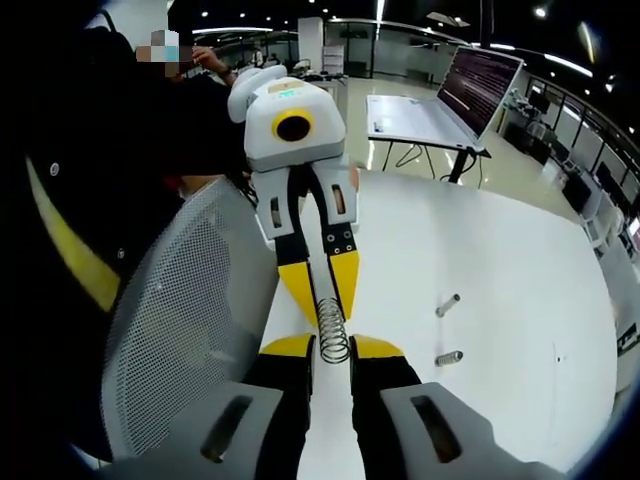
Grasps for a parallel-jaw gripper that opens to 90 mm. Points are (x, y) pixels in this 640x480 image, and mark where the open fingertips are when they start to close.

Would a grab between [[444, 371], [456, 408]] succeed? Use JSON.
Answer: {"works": false, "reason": "finger_hits_object"}

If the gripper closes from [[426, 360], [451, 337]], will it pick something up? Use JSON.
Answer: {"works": false, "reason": "slips"}

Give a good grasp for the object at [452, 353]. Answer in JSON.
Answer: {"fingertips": [[439, 346], [456, 372]]}

